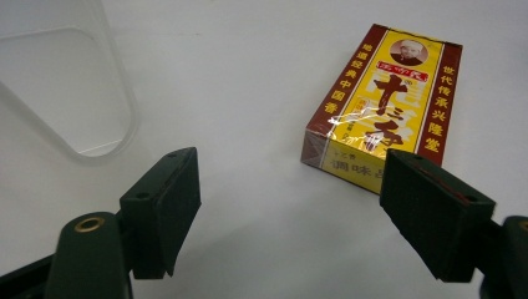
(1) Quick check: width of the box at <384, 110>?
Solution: 58mm or so.
